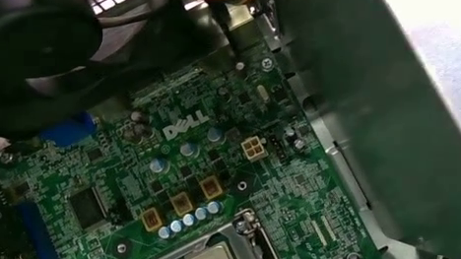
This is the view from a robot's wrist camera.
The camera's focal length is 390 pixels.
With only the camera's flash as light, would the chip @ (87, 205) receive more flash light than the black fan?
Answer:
No
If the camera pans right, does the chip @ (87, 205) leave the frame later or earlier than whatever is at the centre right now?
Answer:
Earlier
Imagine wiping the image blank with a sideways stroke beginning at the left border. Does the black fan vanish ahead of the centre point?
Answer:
Yes
